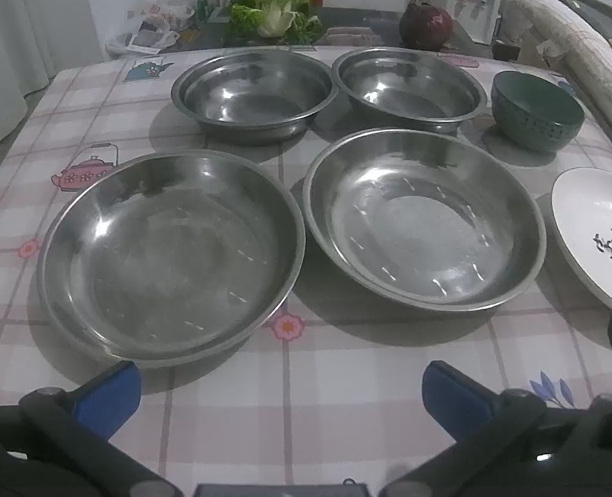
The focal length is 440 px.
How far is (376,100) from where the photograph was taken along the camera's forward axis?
471 mm

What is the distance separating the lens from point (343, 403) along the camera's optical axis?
0.834ft

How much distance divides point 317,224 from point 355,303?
2.41 inches

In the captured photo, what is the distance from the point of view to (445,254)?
33.2 cm

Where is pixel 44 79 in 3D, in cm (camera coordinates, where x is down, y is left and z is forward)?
(-69.6, 103.9, 143.3)

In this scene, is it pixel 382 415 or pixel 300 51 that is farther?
pixel 300 51

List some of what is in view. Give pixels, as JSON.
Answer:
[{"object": "green bowl", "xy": [538, 110]}]

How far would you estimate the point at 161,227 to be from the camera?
0.321 meters

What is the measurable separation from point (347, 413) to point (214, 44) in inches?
26.14

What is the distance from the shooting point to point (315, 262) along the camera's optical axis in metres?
0.324

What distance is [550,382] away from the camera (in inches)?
10.32

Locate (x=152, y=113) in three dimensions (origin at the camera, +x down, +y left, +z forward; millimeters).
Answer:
(-154, 172, 456)

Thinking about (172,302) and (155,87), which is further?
(155,87)

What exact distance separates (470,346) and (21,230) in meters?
0.387

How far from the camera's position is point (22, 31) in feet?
4.098

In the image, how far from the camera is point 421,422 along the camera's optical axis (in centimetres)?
24.6

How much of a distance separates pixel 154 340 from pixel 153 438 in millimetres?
66

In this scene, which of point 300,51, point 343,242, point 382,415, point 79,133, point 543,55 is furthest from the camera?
point 543,55
